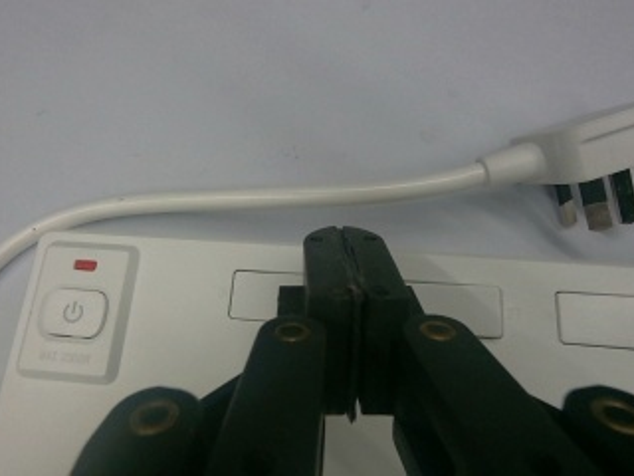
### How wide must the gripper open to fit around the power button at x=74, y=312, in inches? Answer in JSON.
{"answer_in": 0.5}

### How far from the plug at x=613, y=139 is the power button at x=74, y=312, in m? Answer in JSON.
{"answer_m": 0.157}

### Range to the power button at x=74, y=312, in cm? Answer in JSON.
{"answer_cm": 12.2}

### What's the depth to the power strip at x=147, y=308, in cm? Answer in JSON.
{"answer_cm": 12.2}

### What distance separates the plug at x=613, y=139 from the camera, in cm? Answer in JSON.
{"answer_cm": 11.6}

